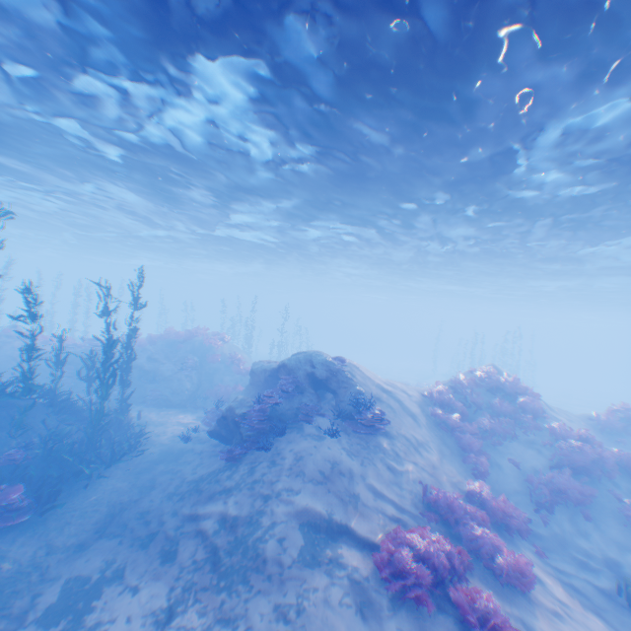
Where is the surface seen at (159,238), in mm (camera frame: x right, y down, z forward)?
(-15618, -7735, 31531)

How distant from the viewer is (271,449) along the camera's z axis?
1027 cm

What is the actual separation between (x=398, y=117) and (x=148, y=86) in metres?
7.85

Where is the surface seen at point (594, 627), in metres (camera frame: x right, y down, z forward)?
(6.92, 7.75, 7.84)

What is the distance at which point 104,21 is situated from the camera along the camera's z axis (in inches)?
301

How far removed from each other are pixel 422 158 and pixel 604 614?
1494 cm

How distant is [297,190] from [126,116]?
7.74 m

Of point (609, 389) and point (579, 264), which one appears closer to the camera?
point (579, 264)

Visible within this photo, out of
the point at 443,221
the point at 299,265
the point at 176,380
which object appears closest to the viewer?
the point at 443,221

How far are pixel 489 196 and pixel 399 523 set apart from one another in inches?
552

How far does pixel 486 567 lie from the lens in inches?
316

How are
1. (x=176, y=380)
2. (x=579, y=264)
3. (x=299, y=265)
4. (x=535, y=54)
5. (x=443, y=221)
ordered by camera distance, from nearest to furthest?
(x=535, y=54), (x=443, y=221), (x=176, y=380), (x=579, y=264), (x=299, y=265)

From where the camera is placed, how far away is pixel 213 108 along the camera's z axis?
1052 centimetres

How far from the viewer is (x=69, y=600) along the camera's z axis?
6.94m

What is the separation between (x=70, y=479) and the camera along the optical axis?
10.6m

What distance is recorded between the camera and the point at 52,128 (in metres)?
12.9

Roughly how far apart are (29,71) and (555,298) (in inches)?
2071

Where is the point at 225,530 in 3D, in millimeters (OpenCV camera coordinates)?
(-2296, 5484, 8031)

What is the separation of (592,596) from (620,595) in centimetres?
98

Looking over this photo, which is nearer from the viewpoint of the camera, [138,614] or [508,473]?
[138,614]

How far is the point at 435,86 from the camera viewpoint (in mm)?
8539

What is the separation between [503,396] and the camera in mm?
16172

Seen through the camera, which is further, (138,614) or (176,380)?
(176,380)
